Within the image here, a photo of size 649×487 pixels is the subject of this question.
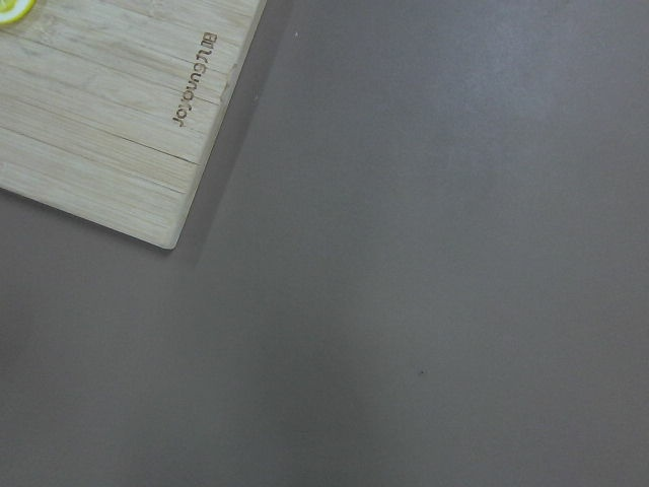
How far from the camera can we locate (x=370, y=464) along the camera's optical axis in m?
0.332

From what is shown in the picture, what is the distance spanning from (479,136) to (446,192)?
4.6 cm

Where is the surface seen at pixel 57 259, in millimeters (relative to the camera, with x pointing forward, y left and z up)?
(355, 203, -13)

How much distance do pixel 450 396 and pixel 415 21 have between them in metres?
0.271

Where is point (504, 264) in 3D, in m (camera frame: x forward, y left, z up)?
(0.332, -0.127, -0.016)

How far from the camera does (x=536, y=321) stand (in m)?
0.329

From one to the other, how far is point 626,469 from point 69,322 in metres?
0.412

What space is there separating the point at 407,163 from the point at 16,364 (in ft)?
1.079

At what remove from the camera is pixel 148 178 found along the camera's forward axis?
0.335m

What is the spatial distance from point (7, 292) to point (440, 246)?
327 mm

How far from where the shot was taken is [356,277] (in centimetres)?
33.9

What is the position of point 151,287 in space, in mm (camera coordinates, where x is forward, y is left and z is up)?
(349, 130, -34)

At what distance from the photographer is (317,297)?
34.0cm

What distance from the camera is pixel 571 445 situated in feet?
1.063

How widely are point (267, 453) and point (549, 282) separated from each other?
0.769ft

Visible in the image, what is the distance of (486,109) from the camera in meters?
0.338

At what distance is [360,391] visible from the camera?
1.100 ft

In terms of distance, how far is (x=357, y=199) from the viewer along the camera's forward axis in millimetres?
342
